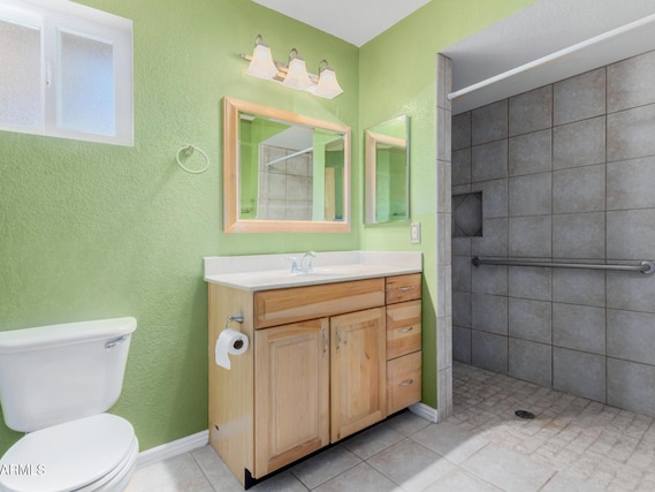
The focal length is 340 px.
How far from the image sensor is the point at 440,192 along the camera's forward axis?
2.01 m

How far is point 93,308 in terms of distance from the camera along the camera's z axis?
5.02 feet

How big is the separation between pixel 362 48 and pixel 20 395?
267 centimetres

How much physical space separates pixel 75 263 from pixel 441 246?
1847 millimetres

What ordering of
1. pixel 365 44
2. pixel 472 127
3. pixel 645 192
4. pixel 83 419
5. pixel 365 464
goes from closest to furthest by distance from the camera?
pixel 83 419, pixel 365 464, pixel 645 192, pixel 365 44, pixel 472 127

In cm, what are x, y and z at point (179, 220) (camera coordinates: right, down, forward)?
(-75, -13, 174)

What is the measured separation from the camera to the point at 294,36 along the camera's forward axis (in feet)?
7.00

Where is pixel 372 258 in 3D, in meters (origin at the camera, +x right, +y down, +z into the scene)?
(0.31, 0.09, 2.38)

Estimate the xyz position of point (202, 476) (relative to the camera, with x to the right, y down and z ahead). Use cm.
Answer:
(-57, 105, 156)

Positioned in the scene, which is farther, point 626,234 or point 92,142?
point 626,234

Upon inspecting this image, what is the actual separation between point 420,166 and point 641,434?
1898 mm

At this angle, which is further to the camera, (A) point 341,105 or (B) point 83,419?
(A) point 341,105

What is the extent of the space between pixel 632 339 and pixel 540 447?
0.96 m

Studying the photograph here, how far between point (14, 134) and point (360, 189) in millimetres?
1841

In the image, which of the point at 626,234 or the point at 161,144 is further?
the point at 626,234

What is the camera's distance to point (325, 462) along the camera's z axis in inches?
64.6

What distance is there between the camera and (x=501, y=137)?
8.76 ft

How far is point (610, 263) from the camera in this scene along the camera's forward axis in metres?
2.12

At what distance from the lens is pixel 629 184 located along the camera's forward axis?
206cm

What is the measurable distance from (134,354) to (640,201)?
2.92 meters

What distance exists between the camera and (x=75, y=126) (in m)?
1.60

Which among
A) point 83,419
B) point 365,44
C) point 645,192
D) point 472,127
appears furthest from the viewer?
point 472,127

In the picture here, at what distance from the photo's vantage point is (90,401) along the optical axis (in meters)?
1.38
